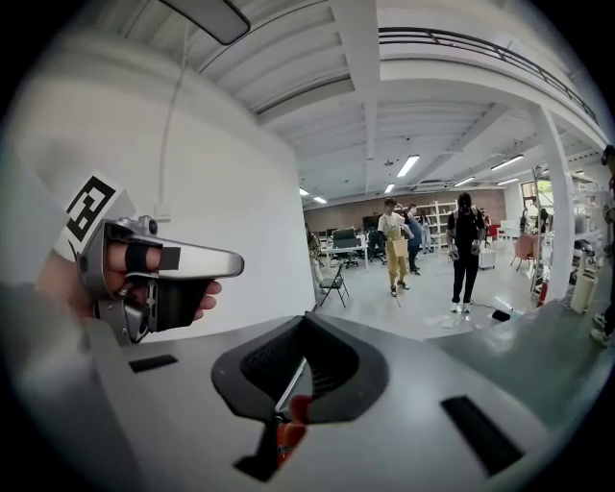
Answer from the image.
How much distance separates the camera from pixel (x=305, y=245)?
92.9 inches.
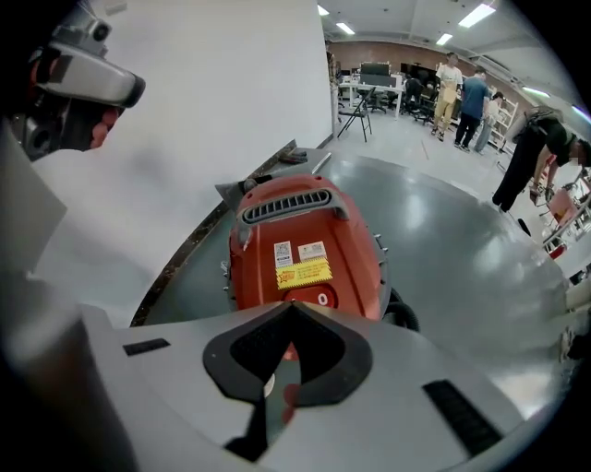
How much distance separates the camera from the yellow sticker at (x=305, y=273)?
6.2 inches.
